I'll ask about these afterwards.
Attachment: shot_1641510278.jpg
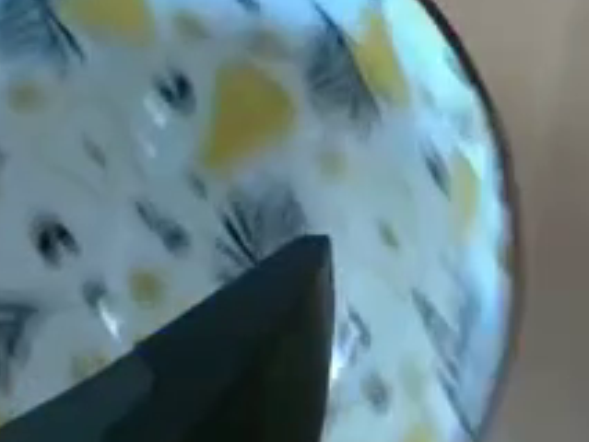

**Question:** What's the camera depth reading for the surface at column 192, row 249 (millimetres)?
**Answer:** 189 mm

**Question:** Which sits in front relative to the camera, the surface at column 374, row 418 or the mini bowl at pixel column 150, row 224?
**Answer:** The surface at column 374, row 418

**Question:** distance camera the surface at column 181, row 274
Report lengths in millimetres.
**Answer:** 190 mm

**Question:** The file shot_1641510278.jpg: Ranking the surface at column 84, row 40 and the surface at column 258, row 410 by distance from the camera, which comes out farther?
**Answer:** The surface at column 84, row 40

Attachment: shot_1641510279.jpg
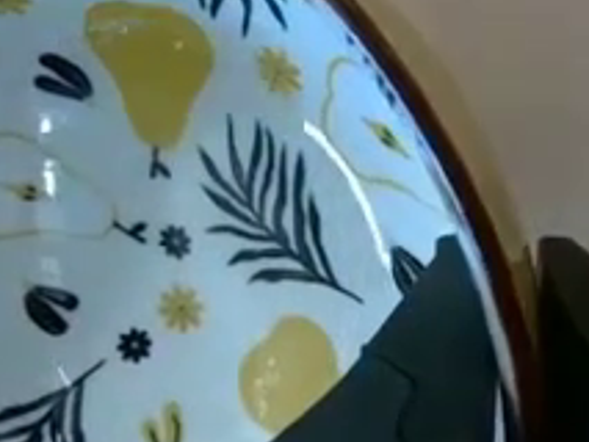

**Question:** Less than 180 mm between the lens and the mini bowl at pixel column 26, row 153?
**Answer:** Yes

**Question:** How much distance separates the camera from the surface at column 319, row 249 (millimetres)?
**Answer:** 136 mm

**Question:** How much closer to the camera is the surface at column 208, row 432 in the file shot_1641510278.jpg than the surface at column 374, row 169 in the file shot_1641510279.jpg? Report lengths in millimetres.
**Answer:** 61 mm

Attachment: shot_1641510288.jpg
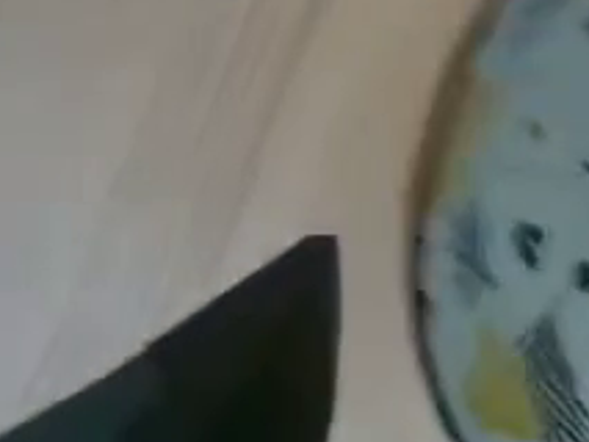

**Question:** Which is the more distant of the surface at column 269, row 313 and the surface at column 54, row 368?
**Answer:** The surface at column 54, row 368

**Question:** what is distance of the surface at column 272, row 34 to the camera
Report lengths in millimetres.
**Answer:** 165 mm

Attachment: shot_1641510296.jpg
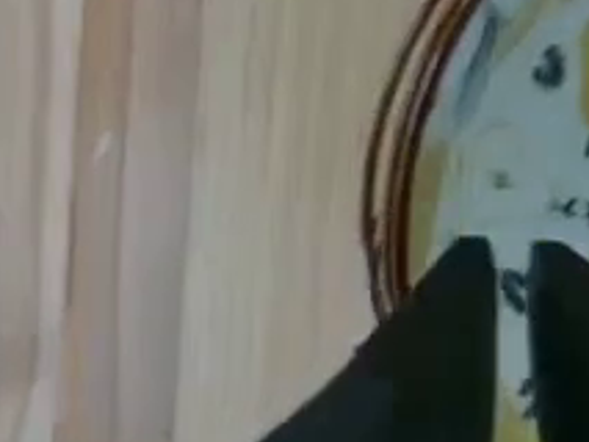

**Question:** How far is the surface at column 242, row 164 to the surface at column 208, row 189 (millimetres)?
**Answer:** 11 mm

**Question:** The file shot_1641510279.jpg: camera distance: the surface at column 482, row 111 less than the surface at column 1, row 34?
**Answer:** No

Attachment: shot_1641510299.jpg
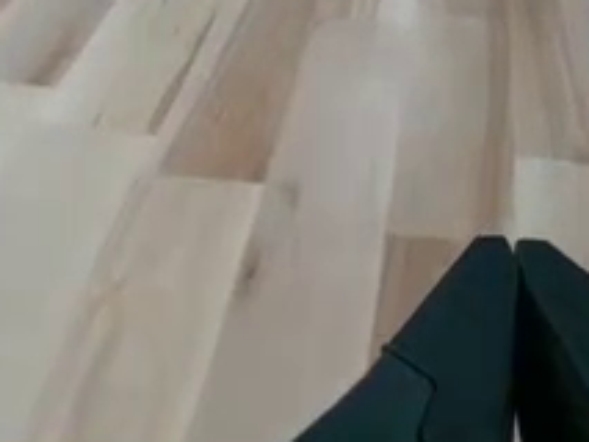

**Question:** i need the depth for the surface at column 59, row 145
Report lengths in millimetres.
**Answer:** 341 mm

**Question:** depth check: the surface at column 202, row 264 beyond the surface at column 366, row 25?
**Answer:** No

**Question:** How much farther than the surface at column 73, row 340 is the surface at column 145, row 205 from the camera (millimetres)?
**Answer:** 42 mm

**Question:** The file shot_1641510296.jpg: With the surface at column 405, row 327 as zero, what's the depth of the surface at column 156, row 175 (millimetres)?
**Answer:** 155 mm

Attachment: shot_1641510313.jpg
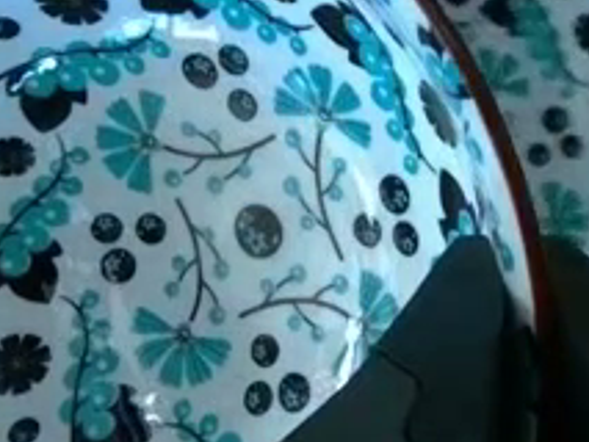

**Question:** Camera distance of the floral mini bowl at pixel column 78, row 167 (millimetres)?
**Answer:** 157 mm

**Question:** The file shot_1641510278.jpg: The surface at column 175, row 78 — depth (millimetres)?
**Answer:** 180 mm

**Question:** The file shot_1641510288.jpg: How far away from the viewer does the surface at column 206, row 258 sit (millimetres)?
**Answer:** 178 mm

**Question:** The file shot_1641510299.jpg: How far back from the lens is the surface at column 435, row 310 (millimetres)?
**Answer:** 84 mm

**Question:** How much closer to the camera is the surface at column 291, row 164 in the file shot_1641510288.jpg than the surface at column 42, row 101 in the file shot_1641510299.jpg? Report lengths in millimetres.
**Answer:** 191 mm

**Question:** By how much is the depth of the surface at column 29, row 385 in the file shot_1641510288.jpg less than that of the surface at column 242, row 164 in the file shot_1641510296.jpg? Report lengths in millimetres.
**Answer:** 50 mm

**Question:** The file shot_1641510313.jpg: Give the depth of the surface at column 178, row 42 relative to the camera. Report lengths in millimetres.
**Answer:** 144 mm

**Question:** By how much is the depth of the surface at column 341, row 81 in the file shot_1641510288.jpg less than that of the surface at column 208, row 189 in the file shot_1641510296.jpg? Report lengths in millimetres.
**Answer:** 71 mm

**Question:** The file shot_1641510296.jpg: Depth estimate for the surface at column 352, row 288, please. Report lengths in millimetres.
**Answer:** 252 mm

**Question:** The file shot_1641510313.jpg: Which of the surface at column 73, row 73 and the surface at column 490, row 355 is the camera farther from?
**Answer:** The surface at column 73, row 73

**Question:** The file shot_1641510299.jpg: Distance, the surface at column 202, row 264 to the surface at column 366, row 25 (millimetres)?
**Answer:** 161 mm

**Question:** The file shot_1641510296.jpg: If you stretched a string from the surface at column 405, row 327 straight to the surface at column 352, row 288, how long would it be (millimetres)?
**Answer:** 171 mm

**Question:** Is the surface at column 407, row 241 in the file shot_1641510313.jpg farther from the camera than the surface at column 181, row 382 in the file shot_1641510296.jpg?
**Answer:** No

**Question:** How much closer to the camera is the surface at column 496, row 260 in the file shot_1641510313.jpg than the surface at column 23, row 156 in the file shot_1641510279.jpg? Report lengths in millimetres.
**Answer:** 52 mm

